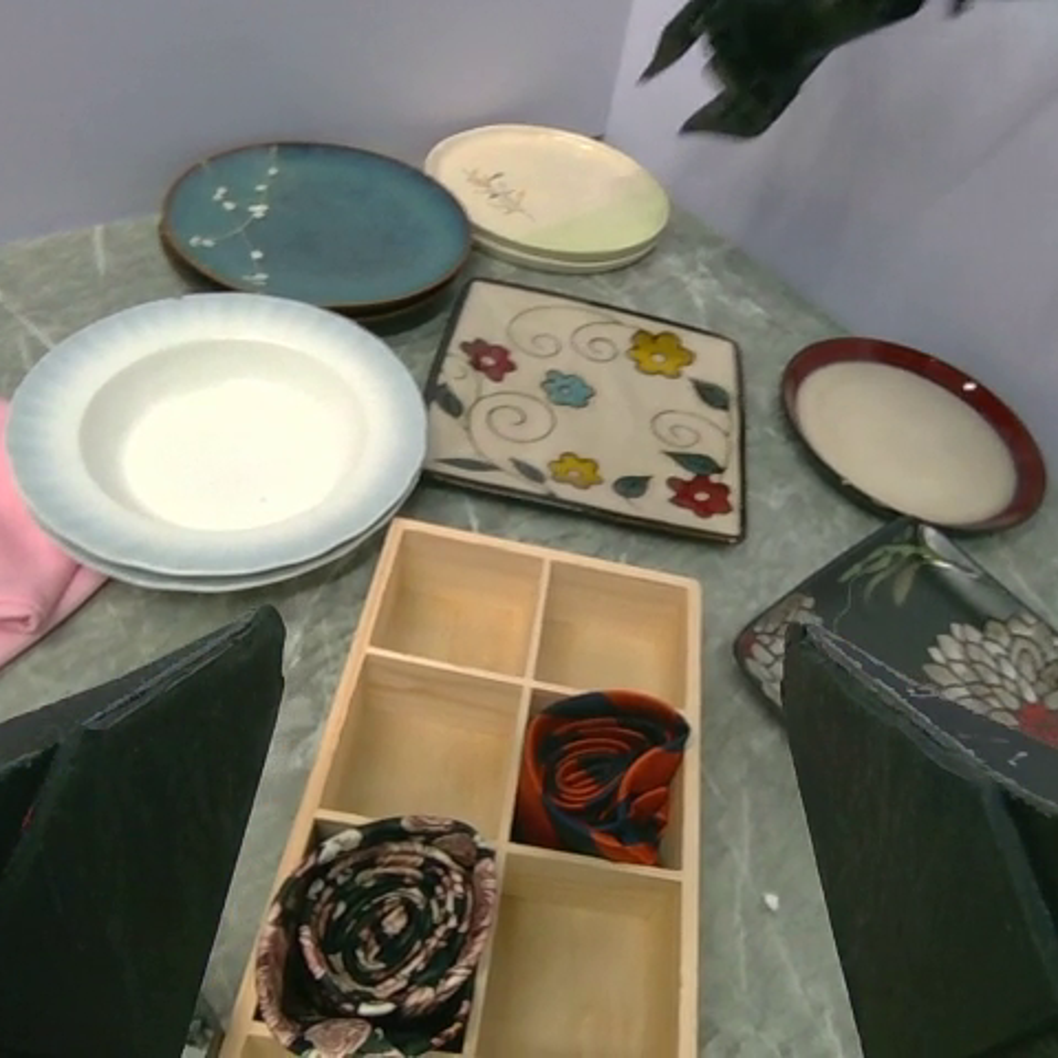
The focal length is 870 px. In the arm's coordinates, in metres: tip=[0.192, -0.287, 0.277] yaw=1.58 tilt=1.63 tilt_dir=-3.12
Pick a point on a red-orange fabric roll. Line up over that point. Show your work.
Red-orange fabric roll: pixel (602, 772)
Spot straight below the gripper: (419, 979)
Offset right in the image ≈ 0.071 m
Offset up in the image ≈ 0.095 m
Image right, in the arm's axes = (cos(yaw), sin(yaw)) = (cos(1.58), sin(1.58)) = (-0.009, 1.000)
Image up, in the arm's axes = (-sin(yaw), cos(yaw)) = (-1.000, -0.009)
Move = offset right × image right + offset up × image up = 0.071 × (-0.009, 1.000) + 0.095 × (-1.000, -0.009) = (-0.096, 0.070) m
Target = tip + move = (0.192, -0.287) + (-0.096, 0.070) = (0.096, -0.217) m
Length of the move = √((-0.096)² + 0.070²) = 0.119 m
Lined up before the move (within 0.02 m)? 0.119 ≥ 0.02, so no
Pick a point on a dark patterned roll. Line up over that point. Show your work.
Dark patterned roll: pixel (375, 964)
Spot straight below the gripper: (419, 979)
Offset right in the image ≈ -0.015 m
Offset up in the image ≈ 0.010 m
Image right, in the arm's axes = (cos(yaw), sin(yaw)) = (cos(1.58), sin(1.58)) = (-0.009, 1.000)
Image up, in the arm's axes = (-sin(yaw), cos(yaw)) = (-1.000, -0.009)
Move = offset right × image right + offset up × image up = -0.015 × (-0.009, 1.000) + 0.010 × (-1.000, -0.009) = (-0.010, -0.015) m
Target = tip + move = (0.192, -0.287) + (-0.010, -0.015) = (0.182, -0.302) m
Length of the move = √((-0.010)² + (-0.015)²) = 0.018 m
Lined up before the move (within 0.02 m)? 0.018 < 0.02, so yes
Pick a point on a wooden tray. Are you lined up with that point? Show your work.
Wooden tray: pixel (534, 556)
Spot straight below the gripper: (419, 979)
Offset right in the image ≈ 0.033 m
Offset up in the image ≈ 0.201 m
Image right, in the arm's axes = (cos(yaw), sin(yaw)) = (cos(1.58), sin(1.58)) = (-0.009, 1.000)
Image up, in the arm's axes = (-sin(yaw), cos(yaw)) = (-1.000, -0.009)
Move = offset right × image right + offset up × image up = 0.033 × (-0.009, 1.000) + 0.201 × (-1.000, -0.009) = (-0.201, 0.031) m
Target = tip + move = (0.192, -0.287) + (-0.201, 0.031) = (-0.009, -0.256) m
Length of the move = √((-0.201)² + 0.031²) = 0.203 m
Lined up (within 0.02 m)? 0.203 ≥ 0.02, so no
